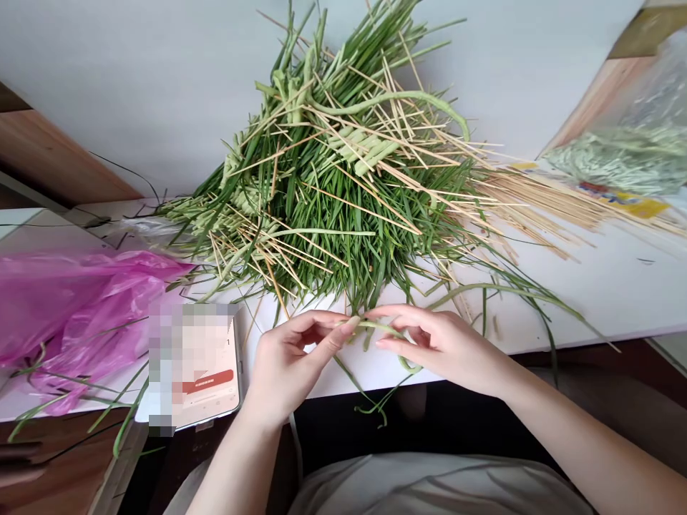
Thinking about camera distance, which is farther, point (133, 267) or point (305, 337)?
point (133, 267)

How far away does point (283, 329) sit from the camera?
0.676ft

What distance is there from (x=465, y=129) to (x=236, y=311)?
46.2cm

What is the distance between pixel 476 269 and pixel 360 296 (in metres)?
0.196

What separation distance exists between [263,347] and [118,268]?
0.323 m

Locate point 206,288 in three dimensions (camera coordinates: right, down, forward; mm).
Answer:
(-225, 68, 404)

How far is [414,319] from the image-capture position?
0.206m

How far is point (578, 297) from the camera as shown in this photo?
0.942ft

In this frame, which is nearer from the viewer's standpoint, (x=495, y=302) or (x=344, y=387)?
(x=344, y=387)

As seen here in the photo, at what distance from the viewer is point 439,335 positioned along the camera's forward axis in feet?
0.613

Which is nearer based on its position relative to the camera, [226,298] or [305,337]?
[305,337]

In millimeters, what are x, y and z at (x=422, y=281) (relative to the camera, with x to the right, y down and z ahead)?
(124, 50, 342)

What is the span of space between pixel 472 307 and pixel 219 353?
340 millimetres

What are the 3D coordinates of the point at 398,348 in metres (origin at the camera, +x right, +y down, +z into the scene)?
(0.052, 0.112, 0.205)

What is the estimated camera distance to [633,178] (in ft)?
1.324

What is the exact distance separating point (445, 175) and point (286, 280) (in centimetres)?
34.2

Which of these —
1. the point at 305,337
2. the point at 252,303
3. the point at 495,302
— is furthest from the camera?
the point at 252,303

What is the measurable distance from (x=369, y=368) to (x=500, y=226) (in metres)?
0.394

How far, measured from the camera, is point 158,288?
1.195 ft

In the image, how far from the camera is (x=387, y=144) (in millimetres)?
285

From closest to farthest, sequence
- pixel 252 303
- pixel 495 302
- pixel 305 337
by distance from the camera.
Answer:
pixel 305 337 < pixel 495 302 < pixel 252 303

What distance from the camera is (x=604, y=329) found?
0.252m

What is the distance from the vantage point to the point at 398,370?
0.844 ft
